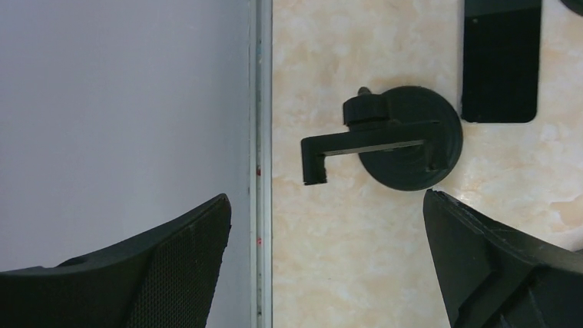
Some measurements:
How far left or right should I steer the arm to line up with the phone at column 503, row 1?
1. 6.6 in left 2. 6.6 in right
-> 2
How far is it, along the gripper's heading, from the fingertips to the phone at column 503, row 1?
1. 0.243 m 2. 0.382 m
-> 1
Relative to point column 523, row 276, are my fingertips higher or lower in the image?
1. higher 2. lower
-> 1
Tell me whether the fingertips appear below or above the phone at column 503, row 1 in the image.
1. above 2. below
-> 2
